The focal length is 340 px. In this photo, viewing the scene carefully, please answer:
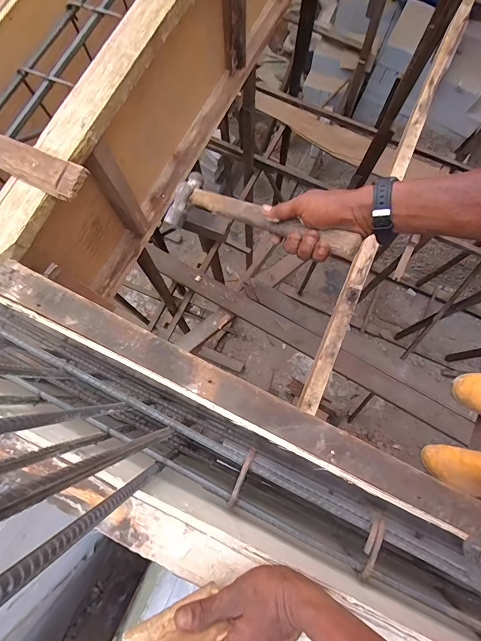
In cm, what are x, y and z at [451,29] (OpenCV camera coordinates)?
(66.0, -90.8, 106.3)

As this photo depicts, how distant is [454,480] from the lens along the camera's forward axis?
0.81 meters

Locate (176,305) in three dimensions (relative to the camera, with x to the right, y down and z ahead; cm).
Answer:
(-37.8, -8.8, 202.1)

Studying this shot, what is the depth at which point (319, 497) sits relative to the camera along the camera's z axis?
0.47 meters

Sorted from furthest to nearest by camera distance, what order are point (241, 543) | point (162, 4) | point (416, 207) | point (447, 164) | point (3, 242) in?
point (447, 164) → point (162, 4) → point (3, 242) → point (241, 543) → point (416, 207)

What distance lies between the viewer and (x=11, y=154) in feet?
1.79

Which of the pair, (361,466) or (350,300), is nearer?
(361,466)

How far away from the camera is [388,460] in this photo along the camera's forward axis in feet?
1.51

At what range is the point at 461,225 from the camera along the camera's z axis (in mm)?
347

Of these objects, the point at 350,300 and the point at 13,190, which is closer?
the point at 13,190

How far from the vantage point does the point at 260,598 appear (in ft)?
1.14

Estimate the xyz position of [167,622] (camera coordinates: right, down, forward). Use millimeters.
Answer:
(-73, 305, 344)

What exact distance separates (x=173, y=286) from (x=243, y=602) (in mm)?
1777

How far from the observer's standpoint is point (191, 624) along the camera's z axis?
1.090 feet

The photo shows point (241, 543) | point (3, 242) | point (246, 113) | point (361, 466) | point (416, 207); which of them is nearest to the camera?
point (416, 207)

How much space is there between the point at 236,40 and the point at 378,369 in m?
1.52

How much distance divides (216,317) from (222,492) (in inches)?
58.82

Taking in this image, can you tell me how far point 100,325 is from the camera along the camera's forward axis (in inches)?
20.08

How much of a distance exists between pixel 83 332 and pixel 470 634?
67.8 cm

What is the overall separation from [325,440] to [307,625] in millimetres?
201

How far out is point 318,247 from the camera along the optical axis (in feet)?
1.36

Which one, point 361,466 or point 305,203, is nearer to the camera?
point 305,203

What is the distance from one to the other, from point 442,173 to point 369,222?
89.70 inches
